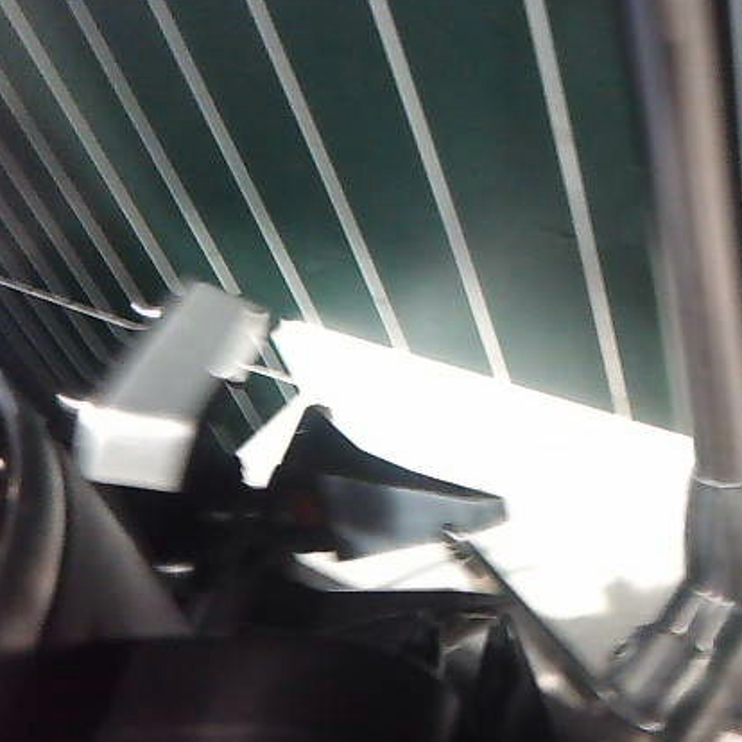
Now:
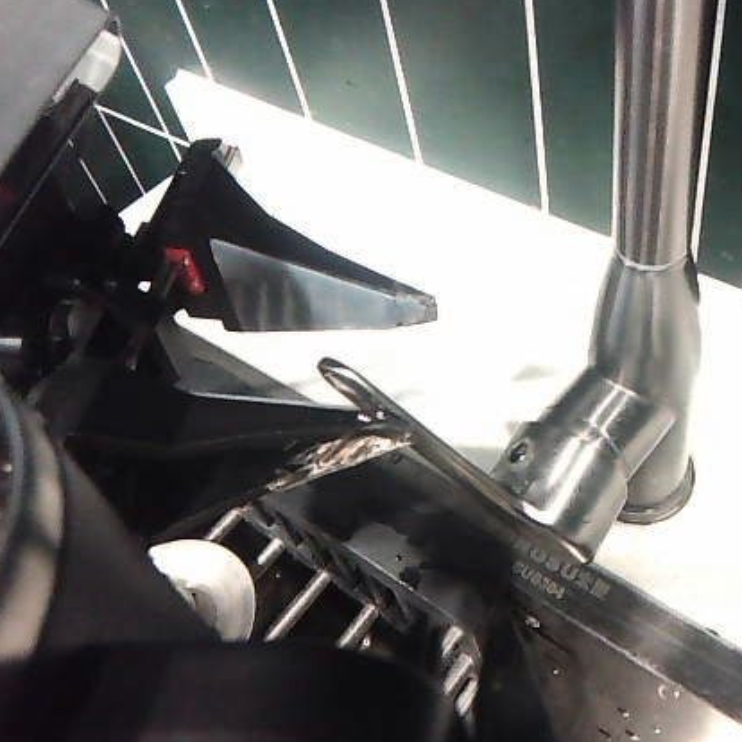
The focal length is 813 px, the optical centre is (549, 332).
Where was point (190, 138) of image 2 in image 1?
[293, 377]
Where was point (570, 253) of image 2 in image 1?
[651, 455]
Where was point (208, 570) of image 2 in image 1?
out of view
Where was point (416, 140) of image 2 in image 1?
[501, 363]
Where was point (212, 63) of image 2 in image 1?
[315, 313]
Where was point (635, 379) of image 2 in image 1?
[730, 591]
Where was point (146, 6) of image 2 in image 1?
[256, 270]
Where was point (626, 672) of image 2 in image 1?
out of view
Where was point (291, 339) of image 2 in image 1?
[395, 561]
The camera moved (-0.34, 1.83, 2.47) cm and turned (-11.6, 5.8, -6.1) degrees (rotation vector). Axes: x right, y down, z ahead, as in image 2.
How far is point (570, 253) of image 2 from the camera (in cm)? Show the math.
Match in image 1: (651, 455)
Lens distortion: small
With the camera's turn undone = (651, 455) rotated by (11.6, -5.8, 6.1) degrees = (563, 295)
Disparity in y = 295 − 253 = 42 px
Pixels from centre = 295 − 332 = -37 px
Depth = (focal length × move down − pixels from centre × move ahead) / disparity = (813 × 1.83 − (-37) × 2.47) / 42 = (1487.79 − (-91.39)) / 42 = 1579.18 / 42 = 37.6 cm
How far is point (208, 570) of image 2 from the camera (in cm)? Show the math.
Match in image 1: out of view, so can't triangulate
Depth by eye ≈ 39.4 cm
